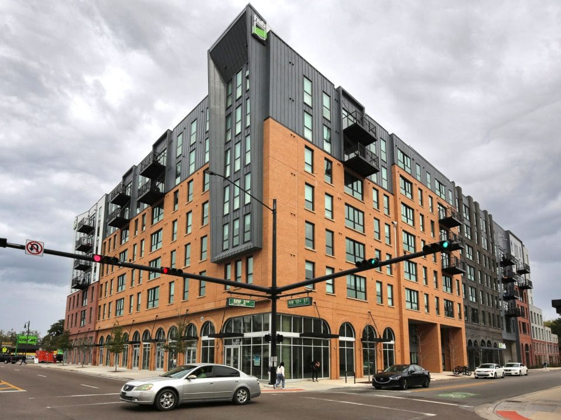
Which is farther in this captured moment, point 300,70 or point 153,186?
point 153,186

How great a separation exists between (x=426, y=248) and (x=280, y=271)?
1680 cm

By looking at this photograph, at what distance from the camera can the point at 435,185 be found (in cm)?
5684

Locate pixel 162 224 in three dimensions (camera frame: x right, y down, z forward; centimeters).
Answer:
(-1177, 139, 4772)

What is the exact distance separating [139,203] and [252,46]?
87.4 feet

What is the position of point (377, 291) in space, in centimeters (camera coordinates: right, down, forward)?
(853, 712, 4206)

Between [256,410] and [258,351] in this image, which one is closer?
[256,410]

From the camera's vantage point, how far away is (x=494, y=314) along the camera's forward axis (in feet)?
221

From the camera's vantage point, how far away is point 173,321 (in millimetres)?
42031

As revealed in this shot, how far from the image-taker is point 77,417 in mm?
12797

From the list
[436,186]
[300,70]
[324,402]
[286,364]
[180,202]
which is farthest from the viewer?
[436,186]

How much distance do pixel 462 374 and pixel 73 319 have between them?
5734 cm

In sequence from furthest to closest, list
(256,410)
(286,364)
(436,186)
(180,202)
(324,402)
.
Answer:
(436,186)
(180,202)
(286,364)
(324,402)
(256,410)

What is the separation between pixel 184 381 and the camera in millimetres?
15445

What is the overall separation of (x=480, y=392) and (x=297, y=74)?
2527 cm

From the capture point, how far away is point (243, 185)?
34.9m

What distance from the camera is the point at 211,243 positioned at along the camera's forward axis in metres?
36.6

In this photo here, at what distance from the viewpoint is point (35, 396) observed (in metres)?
18.5

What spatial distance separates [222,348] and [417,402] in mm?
18799

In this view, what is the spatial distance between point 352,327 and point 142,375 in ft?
54.2

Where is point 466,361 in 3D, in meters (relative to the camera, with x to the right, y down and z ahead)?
(21.15, 17.27, 54.53)

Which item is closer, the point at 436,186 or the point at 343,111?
the point at 343,111

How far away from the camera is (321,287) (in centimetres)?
3481
